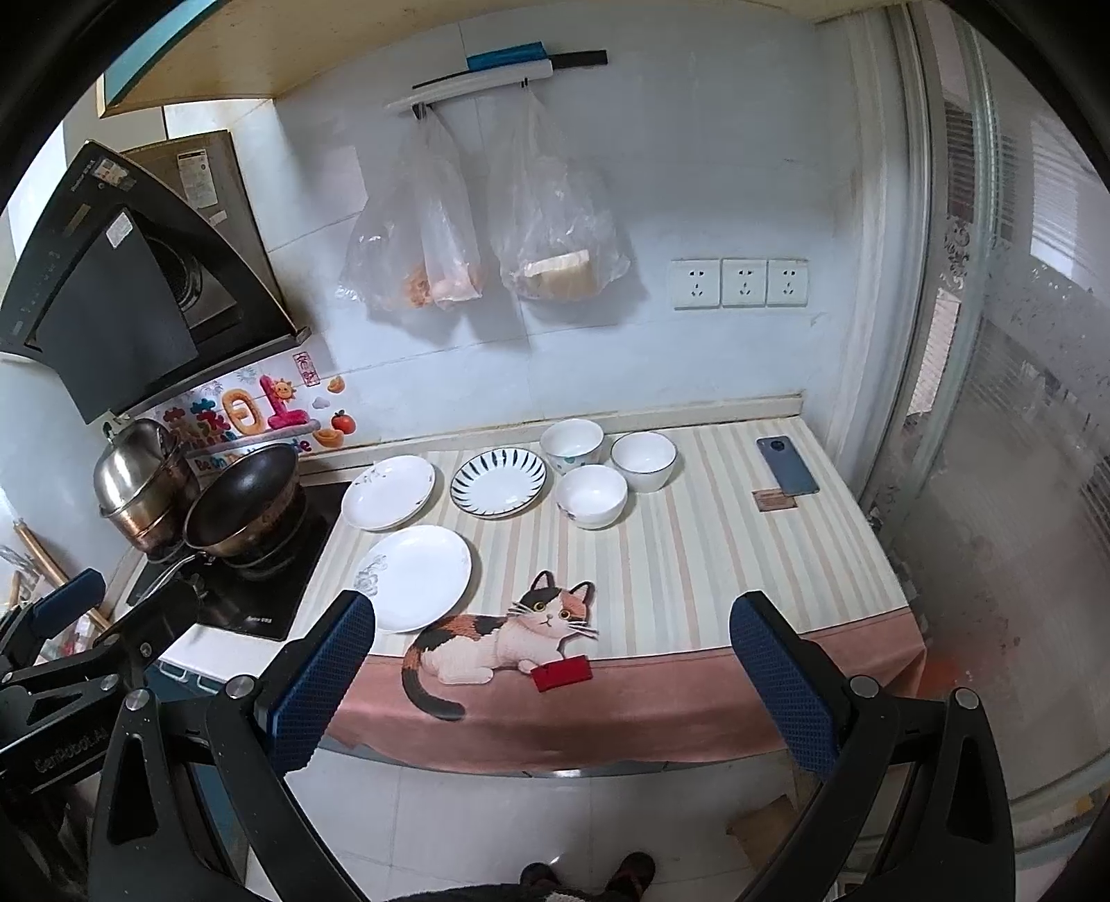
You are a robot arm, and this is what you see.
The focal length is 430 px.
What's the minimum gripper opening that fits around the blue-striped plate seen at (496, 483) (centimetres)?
Close to 18.1 cm.

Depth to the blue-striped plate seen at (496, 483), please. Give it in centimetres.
It's about 80.5 cm away.

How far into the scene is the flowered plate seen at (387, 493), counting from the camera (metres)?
Estimated at 0.832 m.

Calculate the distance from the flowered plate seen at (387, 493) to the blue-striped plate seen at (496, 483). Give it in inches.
I'd say 9.2 in.

